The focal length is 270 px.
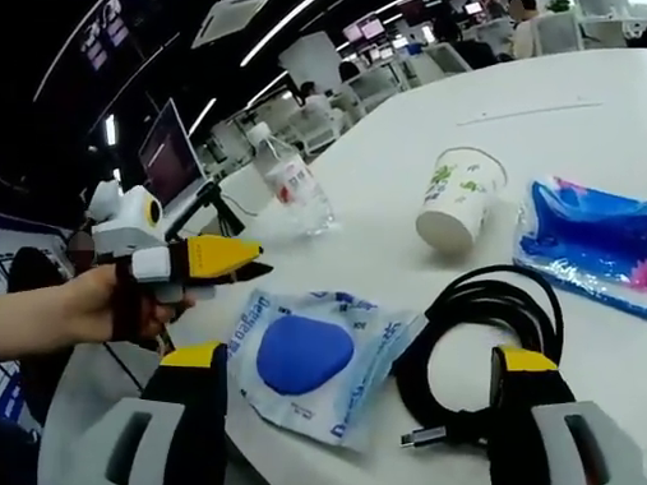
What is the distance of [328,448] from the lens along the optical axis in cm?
14.7

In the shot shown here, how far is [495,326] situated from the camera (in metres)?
0.146

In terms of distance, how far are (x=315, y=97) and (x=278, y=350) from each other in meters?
2.909

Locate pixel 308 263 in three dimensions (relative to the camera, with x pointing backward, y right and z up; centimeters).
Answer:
(-35.2, -2.0, -2.8)

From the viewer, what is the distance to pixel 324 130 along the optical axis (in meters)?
2.779

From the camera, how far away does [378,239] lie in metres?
0.302

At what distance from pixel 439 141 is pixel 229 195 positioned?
1770mm

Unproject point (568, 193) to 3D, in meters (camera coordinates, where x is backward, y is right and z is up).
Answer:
(-0.147, 0.195, 0.038)

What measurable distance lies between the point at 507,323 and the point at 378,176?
1.132ft

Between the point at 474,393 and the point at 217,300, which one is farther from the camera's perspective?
the point at 217,300

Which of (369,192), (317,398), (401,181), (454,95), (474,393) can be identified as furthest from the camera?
(454,95)

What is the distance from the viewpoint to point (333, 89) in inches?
199.90

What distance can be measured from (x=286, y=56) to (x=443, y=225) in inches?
233.73

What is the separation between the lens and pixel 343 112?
287.0cm

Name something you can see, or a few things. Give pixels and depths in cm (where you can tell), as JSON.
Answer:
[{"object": "tipped paper cup", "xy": [457, 203], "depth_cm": 18.6}, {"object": "coiled black cable", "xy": [484, 341]}, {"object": "blue packet", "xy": [599, 239]}]

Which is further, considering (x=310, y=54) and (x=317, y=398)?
(x=310, y=54)

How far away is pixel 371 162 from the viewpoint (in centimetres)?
50.8

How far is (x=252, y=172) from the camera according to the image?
203.4 cm
